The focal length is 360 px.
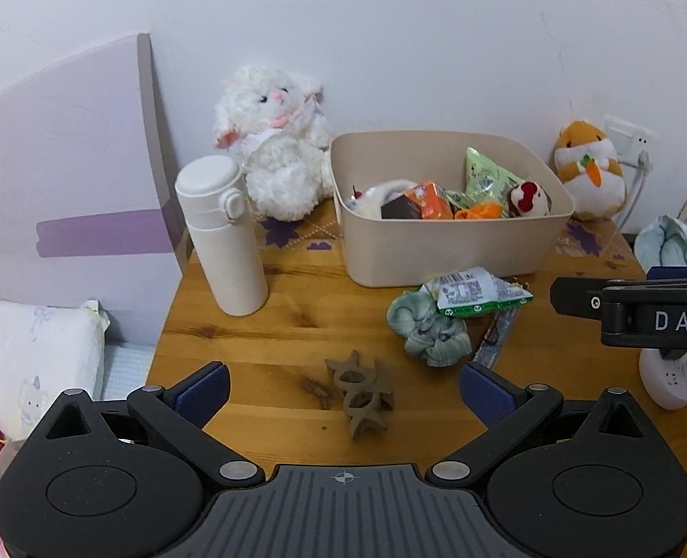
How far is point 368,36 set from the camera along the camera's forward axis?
0.42 meters

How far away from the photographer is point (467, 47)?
1.392ft

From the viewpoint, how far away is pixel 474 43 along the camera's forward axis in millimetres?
418

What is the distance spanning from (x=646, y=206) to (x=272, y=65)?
0.79m

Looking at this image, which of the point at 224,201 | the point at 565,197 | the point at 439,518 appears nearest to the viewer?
the point at 439,518

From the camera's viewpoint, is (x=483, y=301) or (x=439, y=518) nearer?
(x=439, y=518)

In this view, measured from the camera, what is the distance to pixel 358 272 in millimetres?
401

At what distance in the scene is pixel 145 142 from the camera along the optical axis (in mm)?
455

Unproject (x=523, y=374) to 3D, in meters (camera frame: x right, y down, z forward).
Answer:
(0.192, 0.101, 0.343)

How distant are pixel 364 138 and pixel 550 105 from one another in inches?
12.75

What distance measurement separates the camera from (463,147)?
0.48 m

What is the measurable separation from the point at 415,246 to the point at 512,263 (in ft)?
0.45

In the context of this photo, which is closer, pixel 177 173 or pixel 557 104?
pixel 557 104

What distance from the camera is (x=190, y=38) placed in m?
0.41

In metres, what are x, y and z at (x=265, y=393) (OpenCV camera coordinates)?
(-0.076, 0.111, 0.336)

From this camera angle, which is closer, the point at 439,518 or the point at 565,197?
the point at 439,518

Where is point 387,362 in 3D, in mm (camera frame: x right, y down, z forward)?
(44, 85, 360)

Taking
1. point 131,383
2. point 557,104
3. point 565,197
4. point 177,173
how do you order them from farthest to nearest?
point 131,383 > point 177,173 > point 557,104 > point 565,197

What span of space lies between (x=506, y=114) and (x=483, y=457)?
22.72 inches

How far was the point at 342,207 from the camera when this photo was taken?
0.34m

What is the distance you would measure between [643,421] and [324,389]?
30.1cm

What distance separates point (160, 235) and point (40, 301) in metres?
0.48

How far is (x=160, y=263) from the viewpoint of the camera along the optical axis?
604 millimetres
